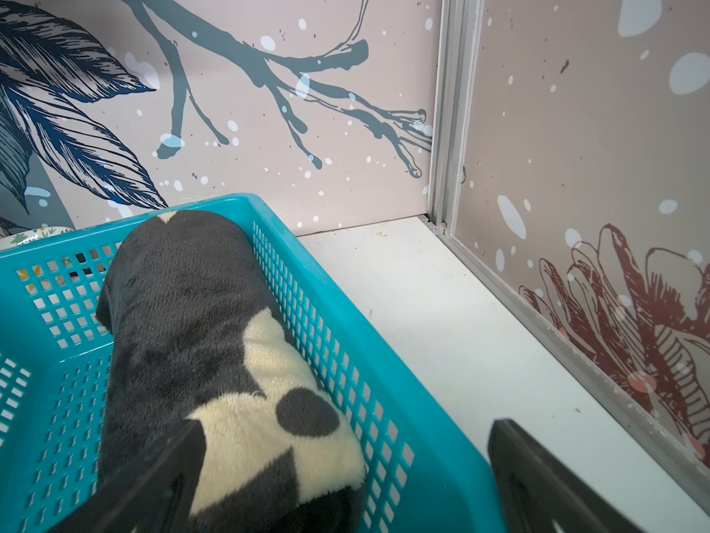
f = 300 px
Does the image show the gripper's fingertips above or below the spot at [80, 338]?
below
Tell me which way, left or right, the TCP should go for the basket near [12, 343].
left
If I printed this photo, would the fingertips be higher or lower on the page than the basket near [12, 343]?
lower
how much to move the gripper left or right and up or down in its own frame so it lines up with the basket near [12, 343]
left by 29.8 centimeters, down by 9.1 centimeters
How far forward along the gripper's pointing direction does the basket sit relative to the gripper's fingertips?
14.6 centimeters
